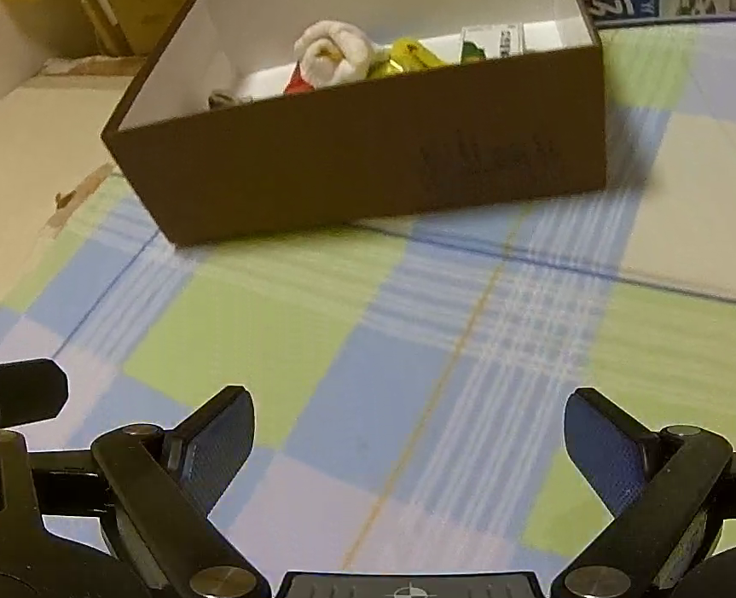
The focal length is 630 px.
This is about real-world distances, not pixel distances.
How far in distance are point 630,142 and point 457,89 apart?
165 mm

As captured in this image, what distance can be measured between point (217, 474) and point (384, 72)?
19.35 inches

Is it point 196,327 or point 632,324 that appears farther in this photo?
point 196,327

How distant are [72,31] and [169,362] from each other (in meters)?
1.628

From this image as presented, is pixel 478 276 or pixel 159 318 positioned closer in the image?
pixel 478 276

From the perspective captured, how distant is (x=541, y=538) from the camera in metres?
0.291

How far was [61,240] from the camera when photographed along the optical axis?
0.561 metres

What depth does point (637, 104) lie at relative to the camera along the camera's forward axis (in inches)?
18.30

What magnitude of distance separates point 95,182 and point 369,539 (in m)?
1.037

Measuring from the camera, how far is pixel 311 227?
479 mm

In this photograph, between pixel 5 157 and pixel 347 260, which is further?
pixel 5 157

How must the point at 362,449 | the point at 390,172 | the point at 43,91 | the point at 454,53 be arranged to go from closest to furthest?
the point at 362,449, the point at 390,172, the point at 454,53, the point at 43,91

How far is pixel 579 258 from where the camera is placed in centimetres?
39.1

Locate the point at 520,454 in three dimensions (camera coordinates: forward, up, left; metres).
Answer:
(0.324, -0.083, -0.080)

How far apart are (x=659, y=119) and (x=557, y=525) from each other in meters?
0.325

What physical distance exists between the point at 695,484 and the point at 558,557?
236 millimetres

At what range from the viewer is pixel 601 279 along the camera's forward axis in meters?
0.378

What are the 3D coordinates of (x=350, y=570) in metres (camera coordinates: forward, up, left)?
(0.308, -0.140, 0.010)

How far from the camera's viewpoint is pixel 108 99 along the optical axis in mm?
1360

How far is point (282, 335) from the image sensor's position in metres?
0.421

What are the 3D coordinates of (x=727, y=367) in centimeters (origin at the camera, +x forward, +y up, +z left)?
(31.6, -4.2, -20.0)

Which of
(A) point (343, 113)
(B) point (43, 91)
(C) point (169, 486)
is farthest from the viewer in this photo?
(B) point (43, 91)

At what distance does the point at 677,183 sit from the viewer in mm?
405
